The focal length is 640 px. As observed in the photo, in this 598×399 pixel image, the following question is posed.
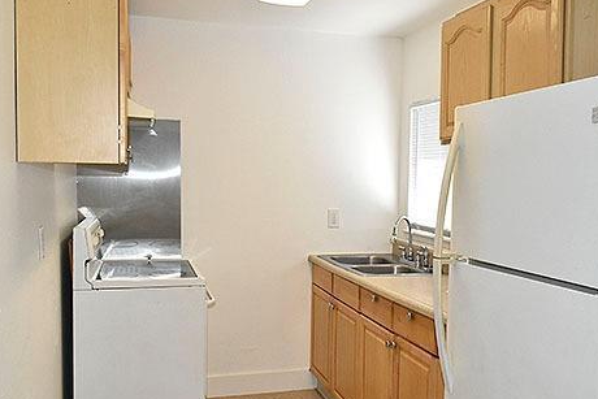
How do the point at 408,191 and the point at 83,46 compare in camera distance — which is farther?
the point at 408,191

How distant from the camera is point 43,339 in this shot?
2.51 m

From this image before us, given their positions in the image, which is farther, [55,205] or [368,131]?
[368,131]

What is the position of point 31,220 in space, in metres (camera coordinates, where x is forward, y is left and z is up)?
(2.25, 0.93, -0.07)

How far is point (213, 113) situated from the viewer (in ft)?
13.5

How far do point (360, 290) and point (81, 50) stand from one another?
1.94 metres

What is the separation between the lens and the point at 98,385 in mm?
3211

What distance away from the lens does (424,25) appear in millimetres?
4005

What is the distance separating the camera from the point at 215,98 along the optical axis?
13.4ft

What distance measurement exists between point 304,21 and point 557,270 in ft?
9.29

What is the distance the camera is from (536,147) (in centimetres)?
164

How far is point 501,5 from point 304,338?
2579mm

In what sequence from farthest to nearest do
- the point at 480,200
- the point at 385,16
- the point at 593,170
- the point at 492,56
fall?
the point at 385,16 > the point at 492,56 > the point at 480,200 > the point at 593,170

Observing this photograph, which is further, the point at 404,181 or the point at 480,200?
the point at 404,181

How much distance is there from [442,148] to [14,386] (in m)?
2.72

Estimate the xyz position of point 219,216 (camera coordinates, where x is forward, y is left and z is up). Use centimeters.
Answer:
(413, 52, -11)

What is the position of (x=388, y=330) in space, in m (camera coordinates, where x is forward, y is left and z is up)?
(3.02, -0.43, -0.63)

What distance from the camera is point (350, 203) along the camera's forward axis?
4358 mm

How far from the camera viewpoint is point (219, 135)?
13.5ft

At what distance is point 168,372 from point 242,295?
994 millimetres

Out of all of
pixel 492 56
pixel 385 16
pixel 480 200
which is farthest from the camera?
pixel 385 16

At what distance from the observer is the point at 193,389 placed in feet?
10.9

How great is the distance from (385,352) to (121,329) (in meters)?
1.32
